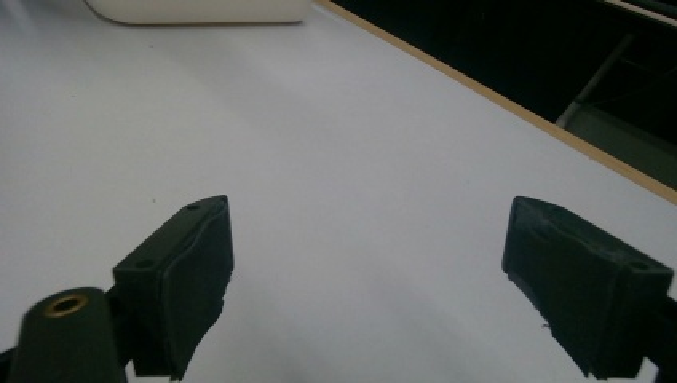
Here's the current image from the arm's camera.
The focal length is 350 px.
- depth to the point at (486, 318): 17.7 cm
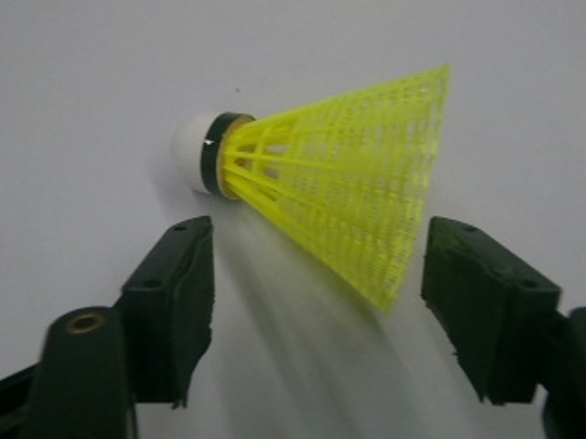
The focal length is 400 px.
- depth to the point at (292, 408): 10.6 cm
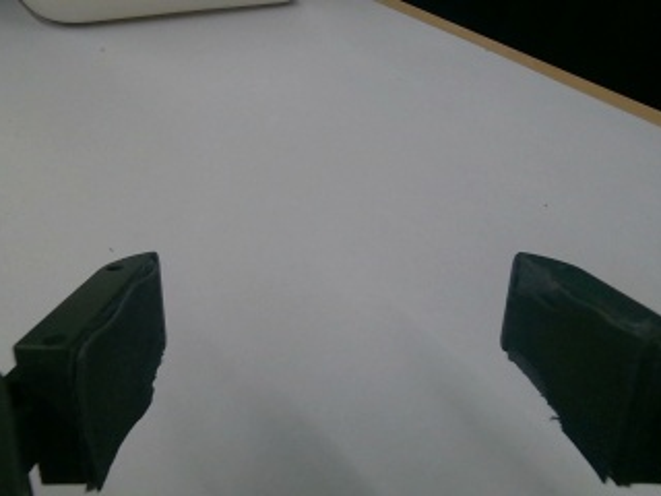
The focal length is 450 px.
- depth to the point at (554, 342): 8.5 cm
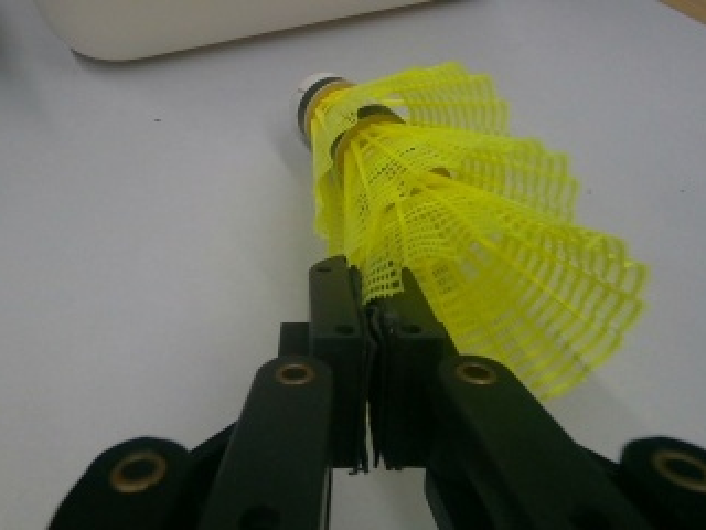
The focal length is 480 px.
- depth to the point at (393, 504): 11.6 cm
